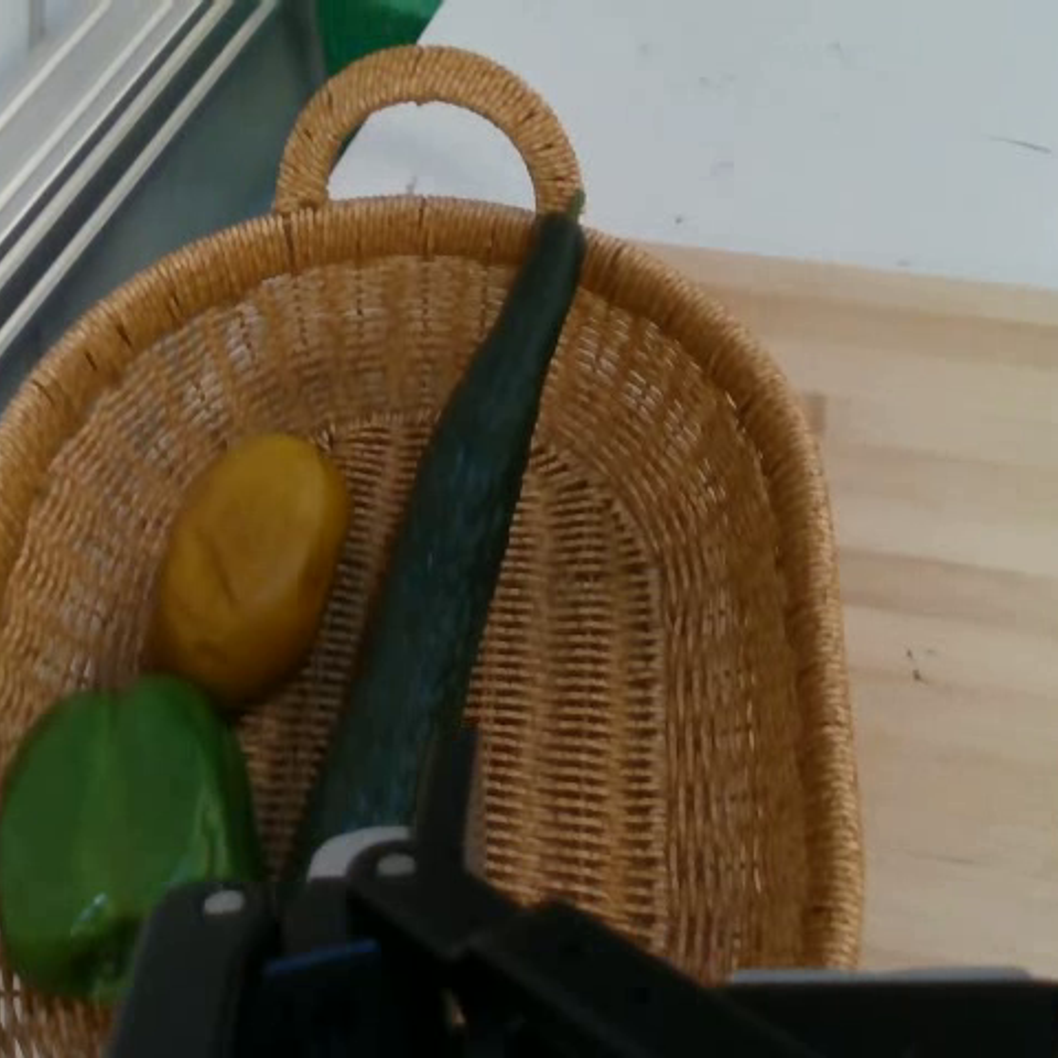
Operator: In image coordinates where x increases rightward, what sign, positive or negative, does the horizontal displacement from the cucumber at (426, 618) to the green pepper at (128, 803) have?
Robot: Negative.
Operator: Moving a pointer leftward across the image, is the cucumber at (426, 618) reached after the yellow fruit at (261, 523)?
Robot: No.
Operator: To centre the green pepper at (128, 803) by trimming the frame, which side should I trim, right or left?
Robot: Right.
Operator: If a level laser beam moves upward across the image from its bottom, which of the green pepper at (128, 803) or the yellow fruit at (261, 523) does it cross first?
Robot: The green pepper.
